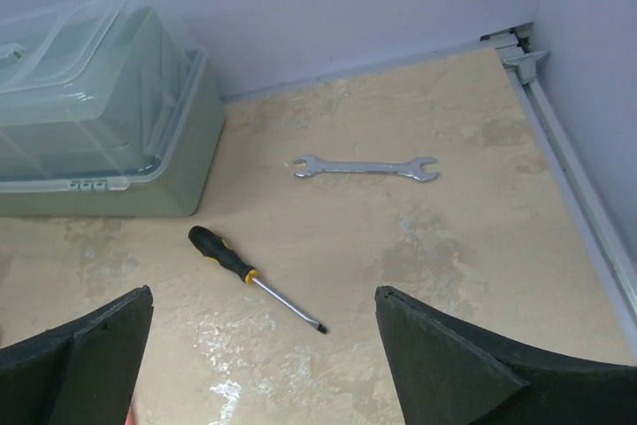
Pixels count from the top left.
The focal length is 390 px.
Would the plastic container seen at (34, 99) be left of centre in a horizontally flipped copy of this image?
no
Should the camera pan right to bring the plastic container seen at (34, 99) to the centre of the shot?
no
